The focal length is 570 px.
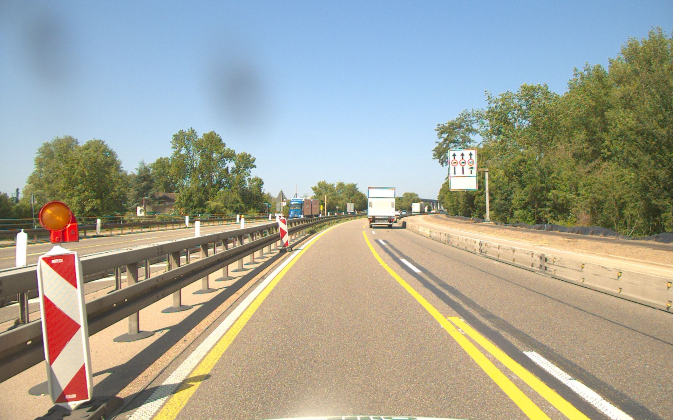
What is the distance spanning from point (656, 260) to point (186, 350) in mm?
15648

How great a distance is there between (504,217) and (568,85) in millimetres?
26956

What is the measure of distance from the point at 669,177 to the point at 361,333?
87.5ft

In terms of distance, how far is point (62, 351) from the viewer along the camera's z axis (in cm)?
409

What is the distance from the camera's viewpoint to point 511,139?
59489 millimetres

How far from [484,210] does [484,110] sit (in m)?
15.6

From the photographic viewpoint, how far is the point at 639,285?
32.0 ft

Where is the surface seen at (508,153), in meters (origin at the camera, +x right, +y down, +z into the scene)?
(17.78, -5.38, 60.48)

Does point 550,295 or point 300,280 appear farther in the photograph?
point 300,280

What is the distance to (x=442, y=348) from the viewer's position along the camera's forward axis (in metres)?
6.36

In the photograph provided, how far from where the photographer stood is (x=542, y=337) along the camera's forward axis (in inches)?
272

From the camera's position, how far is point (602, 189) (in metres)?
32.9

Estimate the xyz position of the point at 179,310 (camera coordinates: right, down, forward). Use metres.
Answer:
(-2.57, 1.57, 8.97)

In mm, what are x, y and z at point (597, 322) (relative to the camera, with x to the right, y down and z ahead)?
(3504, 1519, 7778)

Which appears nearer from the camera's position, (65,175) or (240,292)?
(240,292)

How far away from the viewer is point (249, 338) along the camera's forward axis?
21.8 ft

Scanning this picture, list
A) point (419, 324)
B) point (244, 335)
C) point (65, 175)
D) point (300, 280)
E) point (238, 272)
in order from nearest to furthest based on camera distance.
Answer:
point (244, 335) → point (419, 324) → point (300, 280) → point (238, 272) → point (65, 175)

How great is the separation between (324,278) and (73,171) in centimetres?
4844

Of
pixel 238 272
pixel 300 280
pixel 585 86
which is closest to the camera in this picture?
pixel 300 280

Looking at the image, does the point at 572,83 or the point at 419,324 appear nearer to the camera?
the point at 419,324

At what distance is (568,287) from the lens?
11280 millimetres

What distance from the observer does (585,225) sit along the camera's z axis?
1552 inches

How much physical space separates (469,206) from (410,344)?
2934 inches
